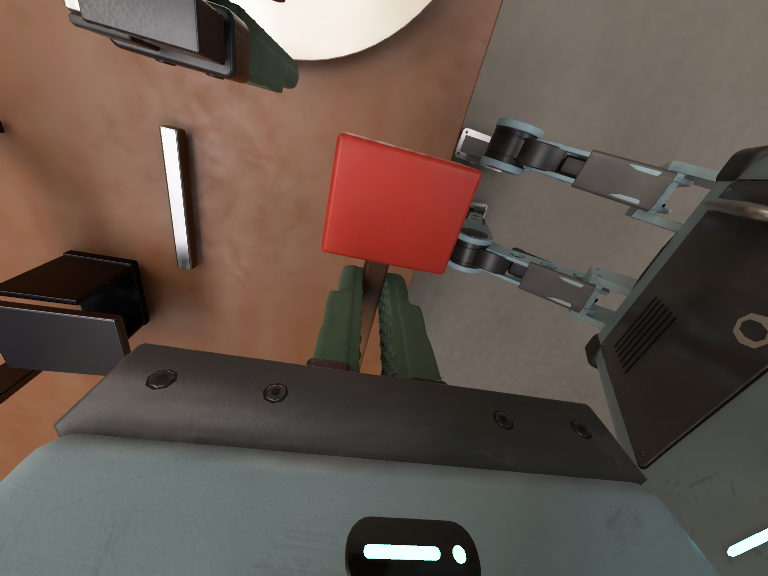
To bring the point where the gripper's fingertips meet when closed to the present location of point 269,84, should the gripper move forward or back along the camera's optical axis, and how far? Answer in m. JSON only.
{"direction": "back", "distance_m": 0.058}

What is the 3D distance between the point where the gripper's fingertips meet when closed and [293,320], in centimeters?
22.2

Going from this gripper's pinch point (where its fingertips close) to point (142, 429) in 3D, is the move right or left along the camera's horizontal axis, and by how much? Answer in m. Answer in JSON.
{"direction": "left", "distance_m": 0.031}

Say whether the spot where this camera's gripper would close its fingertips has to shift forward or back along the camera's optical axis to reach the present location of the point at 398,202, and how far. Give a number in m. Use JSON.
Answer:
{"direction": "back", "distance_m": 0.046}

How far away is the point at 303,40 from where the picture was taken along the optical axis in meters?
0.203

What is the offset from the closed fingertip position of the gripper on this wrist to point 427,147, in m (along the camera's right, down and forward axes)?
(0.048, -0.129, 0.106)

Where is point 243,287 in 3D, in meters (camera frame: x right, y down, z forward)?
(-0.159, -0.001, 0.315)

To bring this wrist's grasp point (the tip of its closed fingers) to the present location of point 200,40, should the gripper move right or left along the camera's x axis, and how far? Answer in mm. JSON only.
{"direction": "left", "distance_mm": 28}

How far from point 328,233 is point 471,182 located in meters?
0.058

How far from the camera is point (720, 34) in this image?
86.8 centimetres

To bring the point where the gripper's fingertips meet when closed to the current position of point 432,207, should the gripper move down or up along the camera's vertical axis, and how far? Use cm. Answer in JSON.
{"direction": "up", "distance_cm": 3.0}

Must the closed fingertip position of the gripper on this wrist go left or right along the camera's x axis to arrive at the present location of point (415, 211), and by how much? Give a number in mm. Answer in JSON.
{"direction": "right", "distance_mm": 20}

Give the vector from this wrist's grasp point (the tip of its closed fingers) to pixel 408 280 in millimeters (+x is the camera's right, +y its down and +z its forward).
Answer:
(36, -7, 176)

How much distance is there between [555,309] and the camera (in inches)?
54.10

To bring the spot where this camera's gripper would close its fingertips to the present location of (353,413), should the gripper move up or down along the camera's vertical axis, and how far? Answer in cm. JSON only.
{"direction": "down", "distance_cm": 2.7}

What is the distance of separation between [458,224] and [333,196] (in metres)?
0.051

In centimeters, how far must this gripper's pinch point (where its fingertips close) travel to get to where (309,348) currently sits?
24.8

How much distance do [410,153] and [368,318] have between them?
8.8 cm

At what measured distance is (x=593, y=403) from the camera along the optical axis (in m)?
1.801

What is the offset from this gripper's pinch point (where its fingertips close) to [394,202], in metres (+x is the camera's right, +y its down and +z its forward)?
(0.011, -0.031, -0.046)
